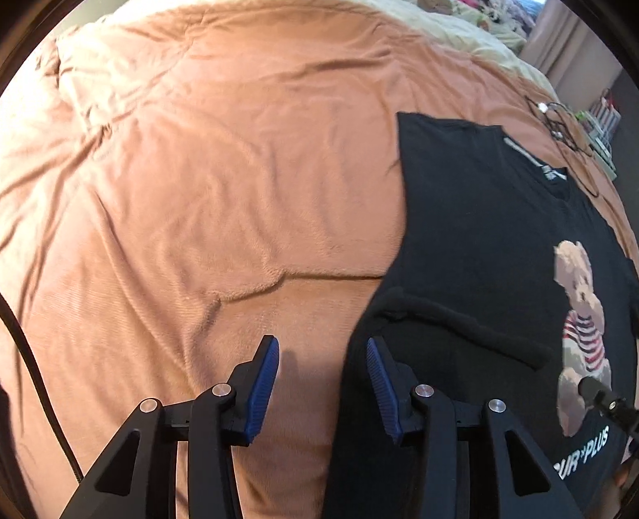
- How far does the camera sit from the orange bedspread near <220, 187>? Roughly is fine. Spell it out.
- one hundred seventy-three millimetres
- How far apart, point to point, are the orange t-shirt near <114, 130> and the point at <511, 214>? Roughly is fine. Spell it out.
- no orange t-shirt in view
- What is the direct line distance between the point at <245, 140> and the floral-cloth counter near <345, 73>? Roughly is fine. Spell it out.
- not in the image
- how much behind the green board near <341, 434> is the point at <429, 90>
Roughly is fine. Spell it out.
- not in the image
